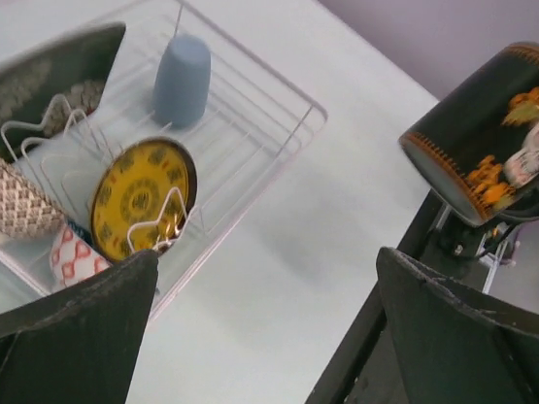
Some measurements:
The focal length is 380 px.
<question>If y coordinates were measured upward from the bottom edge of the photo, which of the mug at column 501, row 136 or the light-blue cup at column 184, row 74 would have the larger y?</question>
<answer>the light-blue cup</answer>
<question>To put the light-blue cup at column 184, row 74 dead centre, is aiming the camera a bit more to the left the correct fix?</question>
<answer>yes</answer>
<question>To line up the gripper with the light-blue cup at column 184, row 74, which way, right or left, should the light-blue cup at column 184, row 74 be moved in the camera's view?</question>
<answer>right</answer>
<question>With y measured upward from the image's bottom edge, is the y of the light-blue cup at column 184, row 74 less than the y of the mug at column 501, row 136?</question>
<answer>no</answer>
